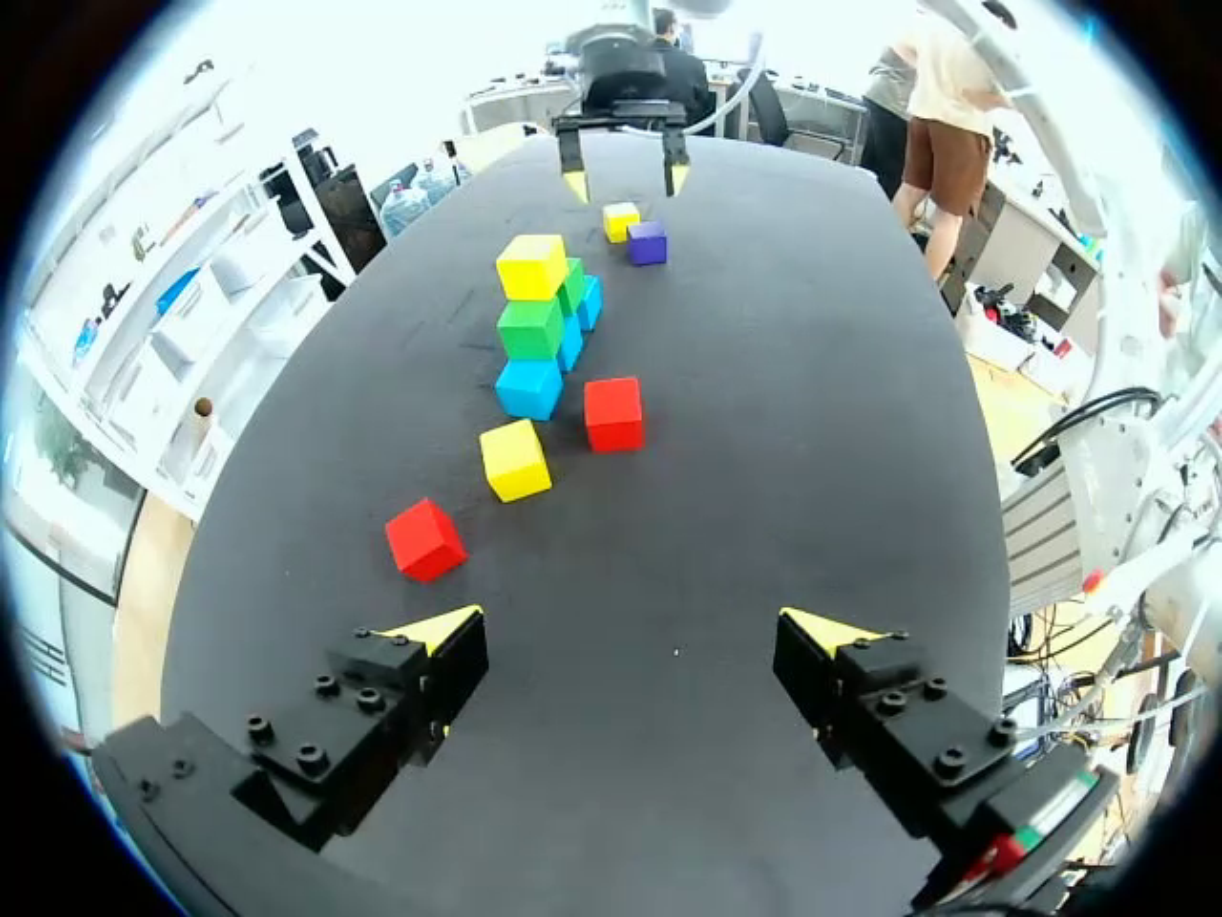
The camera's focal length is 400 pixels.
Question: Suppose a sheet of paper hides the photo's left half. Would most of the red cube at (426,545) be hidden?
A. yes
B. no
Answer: A. yes

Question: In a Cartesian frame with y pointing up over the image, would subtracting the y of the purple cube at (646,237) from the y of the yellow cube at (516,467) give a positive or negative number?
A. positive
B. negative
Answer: B. negative

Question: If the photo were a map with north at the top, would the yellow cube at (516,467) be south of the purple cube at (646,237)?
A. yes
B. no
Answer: A. yes

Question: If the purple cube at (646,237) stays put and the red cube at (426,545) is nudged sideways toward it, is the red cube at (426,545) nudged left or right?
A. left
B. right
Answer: B. right

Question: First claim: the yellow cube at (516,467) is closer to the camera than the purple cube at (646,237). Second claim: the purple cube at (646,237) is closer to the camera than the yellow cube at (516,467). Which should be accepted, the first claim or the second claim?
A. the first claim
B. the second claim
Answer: A. the first claim

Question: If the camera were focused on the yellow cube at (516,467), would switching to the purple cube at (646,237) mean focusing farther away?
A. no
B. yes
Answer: B. yes

